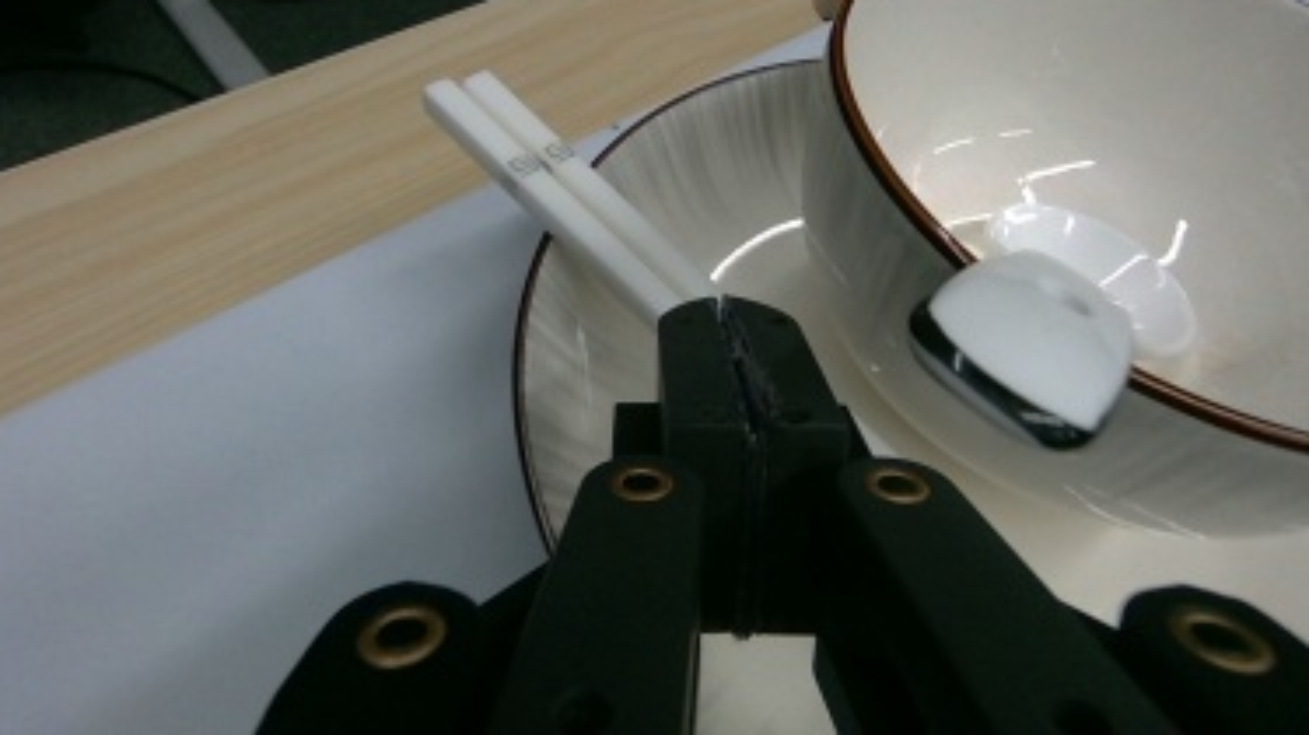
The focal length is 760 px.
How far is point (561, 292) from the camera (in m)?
0.141
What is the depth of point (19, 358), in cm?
17.2
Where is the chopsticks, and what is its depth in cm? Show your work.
Pixel: (568, 197)
Opposite edges: (540, 219), (589, 169)
Span in the image = sqrt((589 - 540)**2 + (219 - 169)**2) = 70 px
Real span ~ 1.3 cm
Distance from the camera = focal length * real span / span in the image = 760 * 1.3 / 70 = 14.1 cm
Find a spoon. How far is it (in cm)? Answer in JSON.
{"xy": [1034, 341], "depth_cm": 6.6}
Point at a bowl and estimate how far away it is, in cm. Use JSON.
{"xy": [1174, 155], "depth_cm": 15.3}
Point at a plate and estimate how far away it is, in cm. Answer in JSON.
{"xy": [659, 169], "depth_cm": 16.7}
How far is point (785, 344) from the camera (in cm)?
9.3
